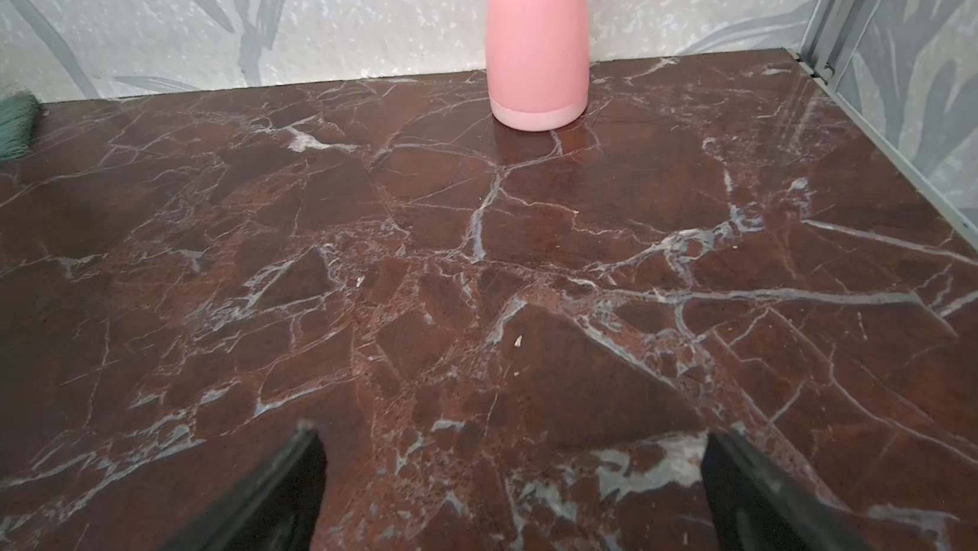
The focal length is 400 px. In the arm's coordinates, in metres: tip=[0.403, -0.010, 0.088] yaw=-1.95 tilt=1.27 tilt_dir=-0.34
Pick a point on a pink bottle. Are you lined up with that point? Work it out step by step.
Pink bottle: at (535, 9)
Spot straight below the gripper: (536, 530)
Gap right in the picture ≈ 0.013 m
Gap up in the picture ≈ 0.255 m
Picture right, in the arm's axes = (cos(yaw), sin(yaw)) = (cos(-1.95), sin(-1.95)) = (-0.370, -0.929)
Picture up, in the arm's axes = (-sin(yaw), cos(yaw)) = (0.929, -0.370)
Move = gap right * picture right + gap up * picture up = 0.013 * (-0.370, -0.929) + 0.255 * (0.929, -0.370) = (0.232, -0.106) m
Target = tip + move = (0.403, -0.010) + (0.232, -0.106) = (0.635, -0.116) m
Length of the move = sqrt(0.232^2 + (-0.106)^2) = 0.255 m
Lined up (within 0.02 m)? 0.255 >= 0.02, so no
